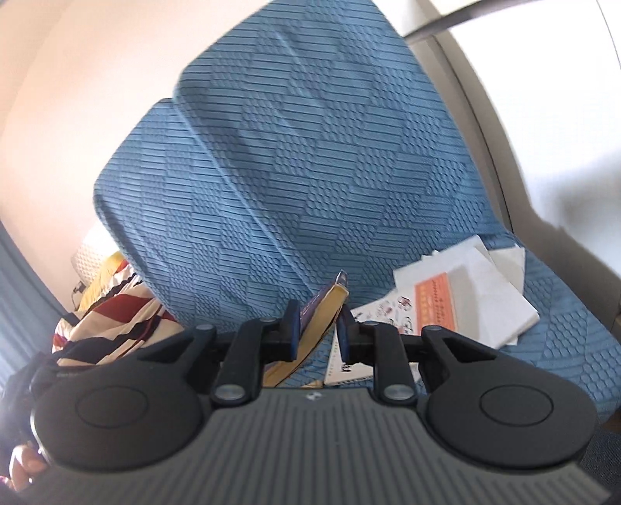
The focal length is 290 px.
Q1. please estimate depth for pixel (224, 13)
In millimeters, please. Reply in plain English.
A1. It's roughly 804 mm from the lens.

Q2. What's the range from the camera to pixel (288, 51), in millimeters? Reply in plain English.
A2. The depth is 330 mm.

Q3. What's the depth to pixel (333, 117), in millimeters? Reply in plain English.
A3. It's roughly 368 mm from the lens.

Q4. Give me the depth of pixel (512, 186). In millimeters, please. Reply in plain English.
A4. 426 mm, roughly.

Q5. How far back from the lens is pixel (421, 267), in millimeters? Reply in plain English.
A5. About 453 mm from the camera.

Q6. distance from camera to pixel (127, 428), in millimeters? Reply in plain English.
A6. It's about 38 mm away.

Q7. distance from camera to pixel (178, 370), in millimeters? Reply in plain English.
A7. Depth: 61 mm.

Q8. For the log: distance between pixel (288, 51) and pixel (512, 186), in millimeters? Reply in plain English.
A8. That's roughly 436 mm.

